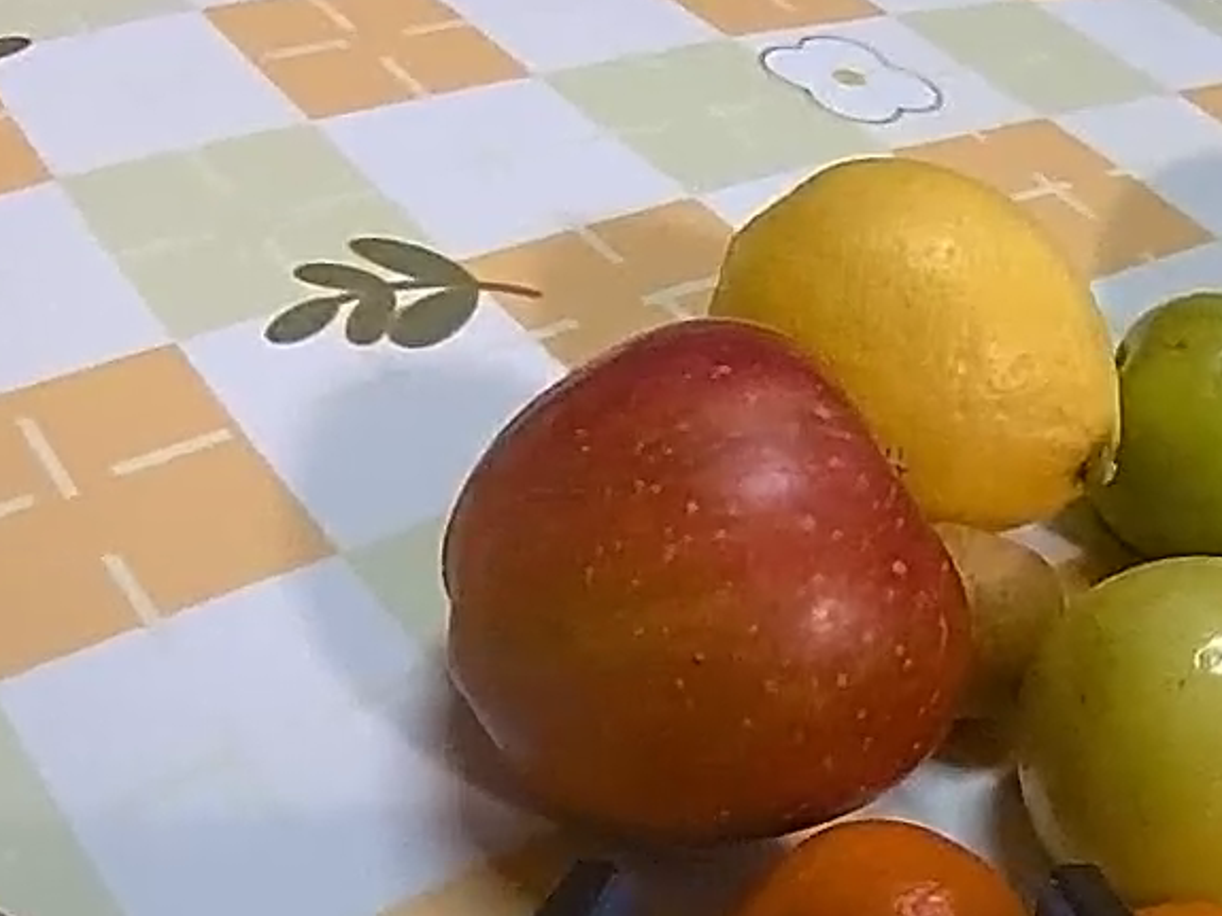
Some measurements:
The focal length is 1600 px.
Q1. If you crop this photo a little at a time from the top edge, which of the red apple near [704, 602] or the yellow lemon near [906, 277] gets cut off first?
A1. The yellow lemon

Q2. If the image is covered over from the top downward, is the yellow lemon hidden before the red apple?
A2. Yes

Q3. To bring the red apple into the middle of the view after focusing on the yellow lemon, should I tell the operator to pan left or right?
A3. Left

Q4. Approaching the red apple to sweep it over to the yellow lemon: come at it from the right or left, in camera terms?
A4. Left

